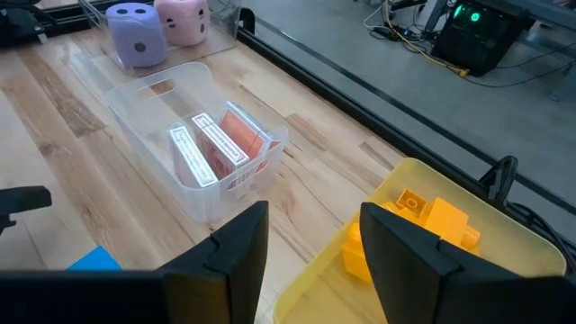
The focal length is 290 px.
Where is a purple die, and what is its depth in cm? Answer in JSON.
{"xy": [135, 25], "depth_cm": 46.7}
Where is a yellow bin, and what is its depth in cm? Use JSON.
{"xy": [327, 297], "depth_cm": 30.4}
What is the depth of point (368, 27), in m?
2.877
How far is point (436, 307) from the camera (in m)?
0.061
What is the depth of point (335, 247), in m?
0.308
